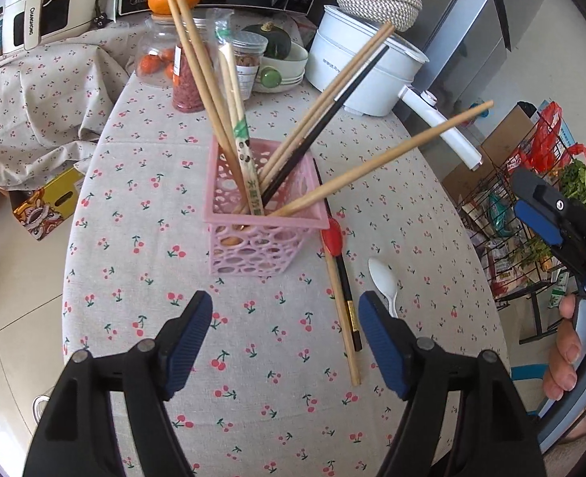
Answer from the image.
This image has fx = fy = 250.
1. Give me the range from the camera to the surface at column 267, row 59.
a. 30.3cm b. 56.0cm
a
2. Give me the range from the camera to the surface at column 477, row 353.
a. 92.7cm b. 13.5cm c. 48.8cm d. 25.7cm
d
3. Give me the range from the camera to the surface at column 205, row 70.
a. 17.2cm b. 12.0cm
b
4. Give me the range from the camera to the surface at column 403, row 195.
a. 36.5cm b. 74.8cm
a
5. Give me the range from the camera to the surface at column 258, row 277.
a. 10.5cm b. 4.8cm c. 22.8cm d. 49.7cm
c
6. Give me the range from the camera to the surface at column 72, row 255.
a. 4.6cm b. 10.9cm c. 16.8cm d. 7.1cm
c
